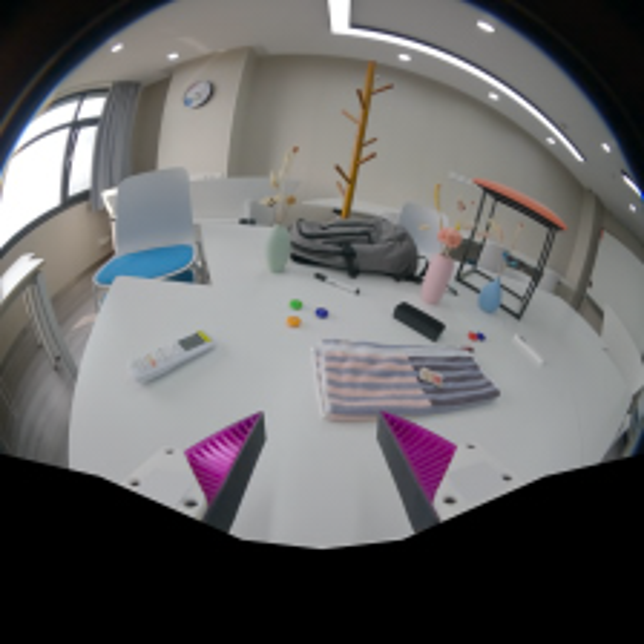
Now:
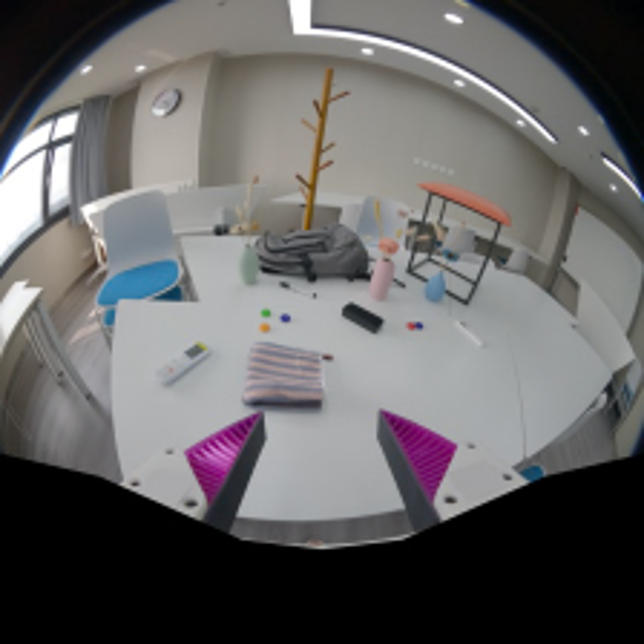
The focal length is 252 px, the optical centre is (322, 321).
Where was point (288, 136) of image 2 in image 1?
[323, 139]
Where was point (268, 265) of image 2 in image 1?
[301, 254]
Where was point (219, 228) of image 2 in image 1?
[245, 220]
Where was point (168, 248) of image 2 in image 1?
[185, 234]
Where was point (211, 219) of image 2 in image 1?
[237, 212]
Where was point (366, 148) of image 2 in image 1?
[402, 157]
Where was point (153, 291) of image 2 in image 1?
[161, 273]
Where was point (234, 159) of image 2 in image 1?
[265, 158]
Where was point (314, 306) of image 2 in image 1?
[357, 303]
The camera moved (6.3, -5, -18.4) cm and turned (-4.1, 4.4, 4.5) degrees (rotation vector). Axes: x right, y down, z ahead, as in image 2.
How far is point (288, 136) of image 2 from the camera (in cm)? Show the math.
Same point in image 1: (323, 139)
Lens distortion: too large to triangulate
Depth ~ 216.9 cm
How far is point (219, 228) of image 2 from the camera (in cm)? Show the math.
Same point in image 1: (245, 220)
Lens distortion: too large to triangulate
Depth ~ 154.9 cm
